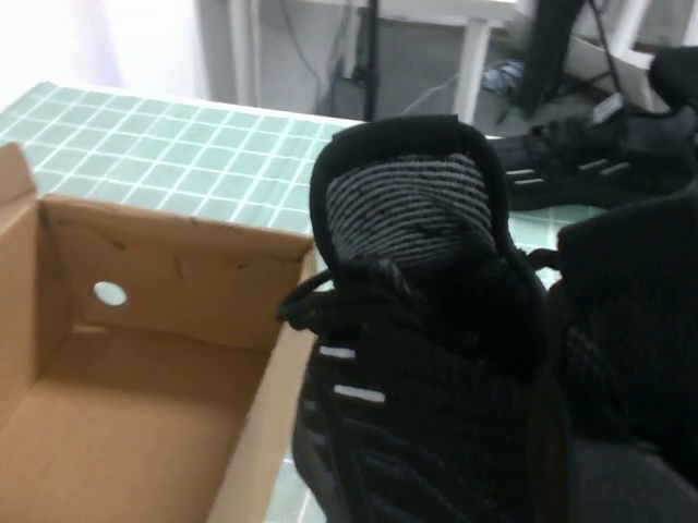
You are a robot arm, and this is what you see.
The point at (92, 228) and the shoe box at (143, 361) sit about 4.3 inches from each other.
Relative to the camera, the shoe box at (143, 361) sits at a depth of 19.9 inches.
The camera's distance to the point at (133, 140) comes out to 28.4 inches.
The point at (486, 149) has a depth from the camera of 6.5 inches.
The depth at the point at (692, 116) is 24.4 inches.
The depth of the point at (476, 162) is 6.5 inches.
